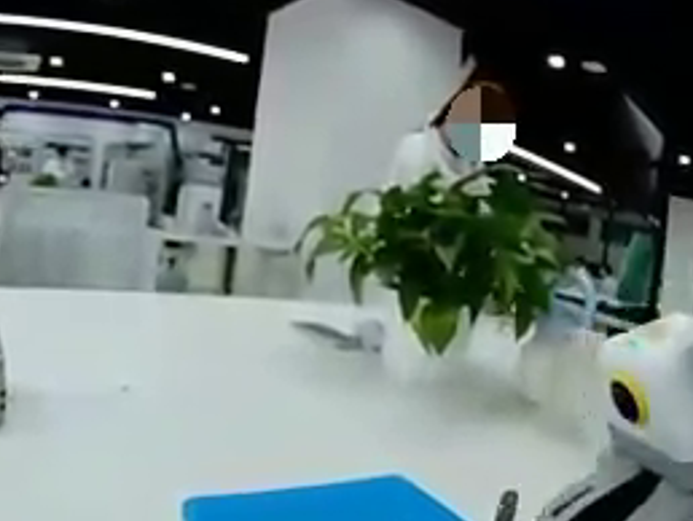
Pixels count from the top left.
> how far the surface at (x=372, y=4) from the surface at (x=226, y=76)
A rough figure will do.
2.2 meters.
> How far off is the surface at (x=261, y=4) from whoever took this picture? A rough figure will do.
4.2 meters.
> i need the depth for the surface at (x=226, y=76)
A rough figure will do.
5.0 meters.
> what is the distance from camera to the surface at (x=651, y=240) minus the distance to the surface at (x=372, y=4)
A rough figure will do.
-1.6 meters.
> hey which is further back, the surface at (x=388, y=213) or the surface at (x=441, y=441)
The surface at (x=388, y=213).
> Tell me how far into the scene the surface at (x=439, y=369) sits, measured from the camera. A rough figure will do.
0.9 meters.
